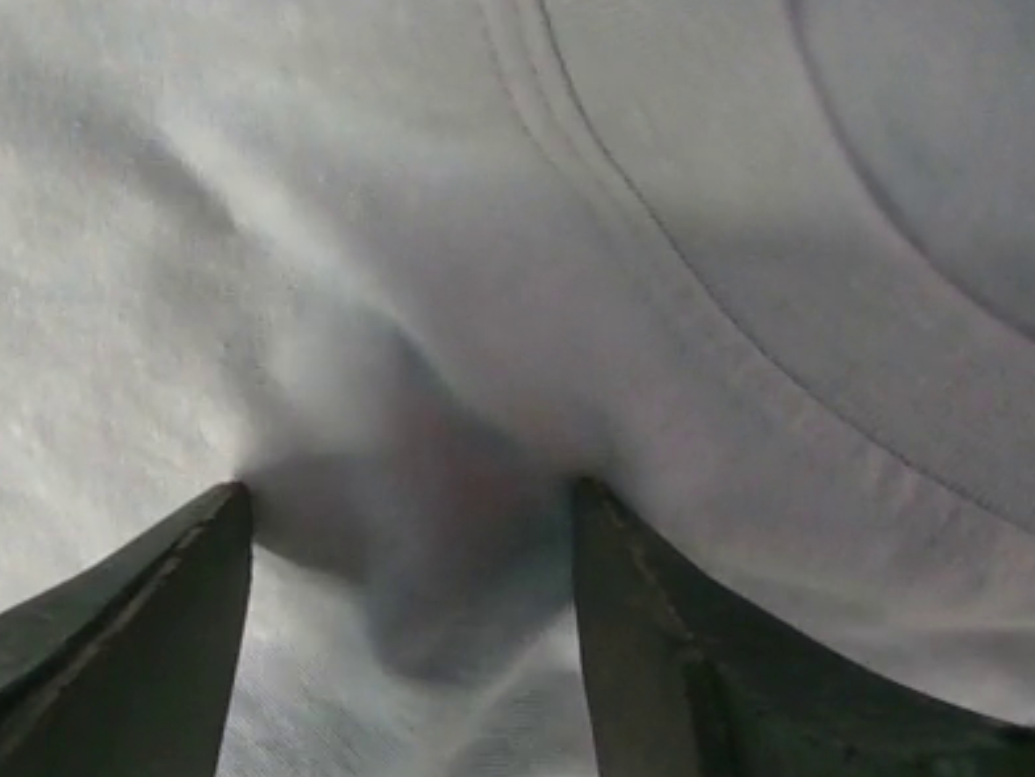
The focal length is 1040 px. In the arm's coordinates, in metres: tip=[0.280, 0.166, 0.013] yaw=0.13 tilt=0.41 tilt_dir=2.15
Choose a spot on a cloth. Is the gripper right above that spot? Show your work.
Cloth: at (398, 140)
Spot straight below the gripper: (408, 512)
Offset right in the image ~ 0.000 m
Offset up in the image ~ 0.054 m
Image right, in the arm's axes = (cos(yaw), sin(yaw)) = (cos(0.13), sin(0.13)) = (0.992, 0.130)
Image up, in the arm's axes = (-sin(yaw), cos(yaw)) = (-0.130, 0.992)
Move = offset right * image right + offset up * image up = 0.000 * (0.992, 0.130) + 0.054 * (-0.130, 0.992) = (-0.007, 0.054) m
Goal = tip + move = (0.280, 0.166) + (-0.007, 0.054) = (0.273, 0.220) m
Length of the move = sqrt((-0.007)**2 + 0.054**2) = 0.054 m
Lined up (within 0.02 m)? 0.054 >= 0.02, so no
